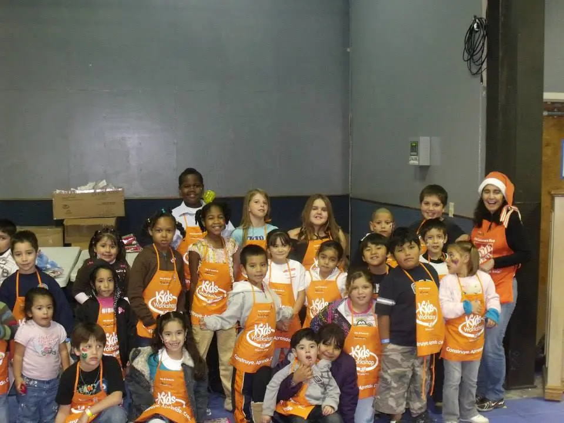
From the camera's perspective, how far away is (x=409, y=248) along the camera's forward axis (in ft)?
11.5

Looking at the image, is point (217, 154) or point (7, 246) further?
point (217, 154)

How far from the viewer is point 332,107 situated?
311 inches

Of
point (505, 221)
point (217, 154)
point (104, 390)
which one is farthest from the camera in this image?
point (217, 154)

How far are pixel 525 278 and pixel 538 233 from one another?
0.35 meters

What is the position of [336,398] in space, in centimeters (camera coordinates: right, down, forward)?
(31, 105, 329)

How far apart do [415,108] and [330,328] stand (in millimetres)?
3394

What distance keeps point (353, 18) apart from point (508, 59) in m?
3.78

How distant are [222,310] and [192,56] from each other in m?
4.49

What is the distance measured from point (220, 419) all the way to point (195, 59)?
5025mm

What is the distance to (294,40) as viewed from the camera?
770cm

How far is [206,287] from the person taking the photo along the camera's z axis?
3.94 meters

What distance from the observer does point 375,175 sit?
7.16 metres

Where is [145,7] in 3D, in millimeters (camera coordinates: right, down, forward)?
(-1710, -2559, 7359)

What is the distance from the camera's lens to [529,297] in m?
4.35

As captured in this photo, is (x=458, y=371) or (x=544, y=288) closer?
(x=458, y=371)

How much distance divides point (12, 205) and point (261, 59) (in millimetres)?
3641

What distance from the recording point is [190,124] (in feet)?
24.8

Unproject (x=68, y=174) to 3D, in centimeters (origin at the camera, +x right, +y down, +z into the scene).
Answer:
(-270, -47, 741)

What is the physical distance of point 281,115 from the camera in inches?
305

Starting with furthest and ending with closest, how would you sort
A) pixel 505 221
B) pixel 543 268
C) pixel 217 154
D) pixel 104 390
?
pixel 217 154, pixel 543 268, pixel 505 221, pixel 104 390

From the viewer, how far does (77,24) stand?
727 centimetres
